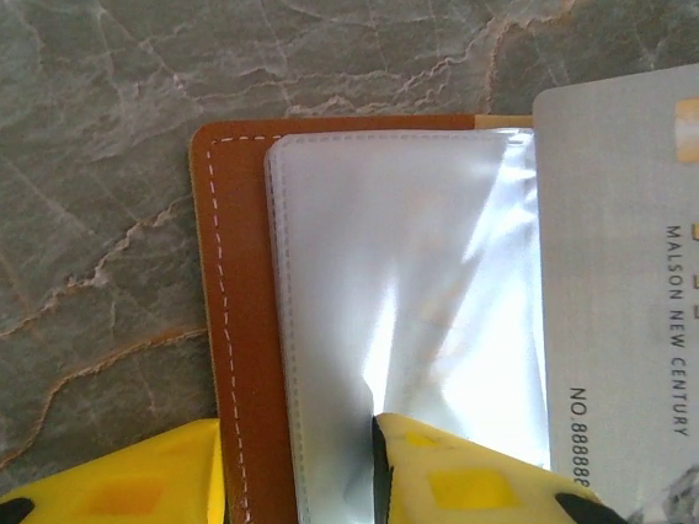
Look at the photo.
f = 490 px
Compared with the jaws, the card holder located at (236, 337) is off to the left.
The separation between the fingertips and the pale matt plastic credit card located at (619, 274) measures 6.9 cm.
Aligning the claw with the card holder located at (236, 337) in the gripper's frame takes 1.3 cm to the left and 2.1 cm up.
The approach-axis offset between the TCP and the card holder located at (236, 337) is 0.5 cm.
